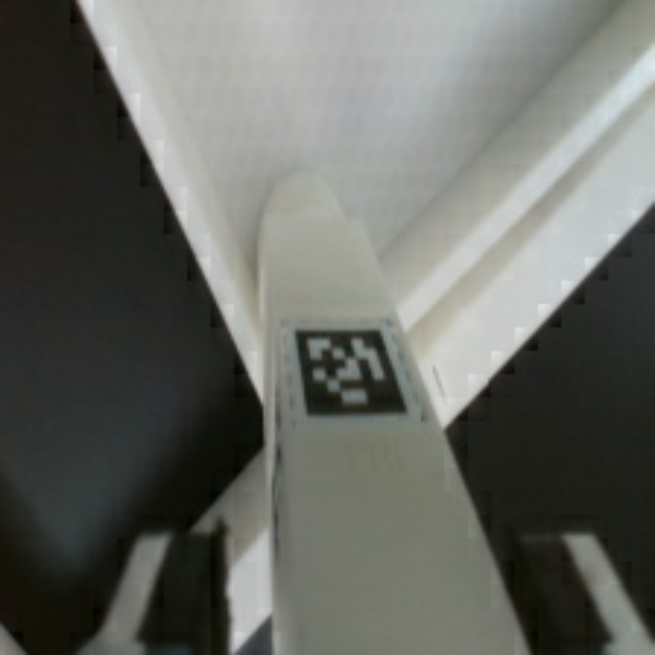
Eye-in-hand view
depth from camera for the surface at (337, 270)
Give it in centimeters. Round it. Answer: 13 cm
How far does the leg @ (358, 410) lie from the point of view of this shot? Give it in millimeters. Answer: 93 mm
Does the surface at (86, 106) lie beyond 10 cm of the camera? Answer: yes
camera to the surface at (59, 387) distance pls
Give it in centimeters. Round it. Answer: 17 cm
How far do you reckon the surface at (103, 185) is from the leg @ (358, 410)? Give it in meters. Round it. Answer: 0.11 m
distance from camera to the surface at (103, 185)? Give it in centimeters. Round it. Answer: 16 cm
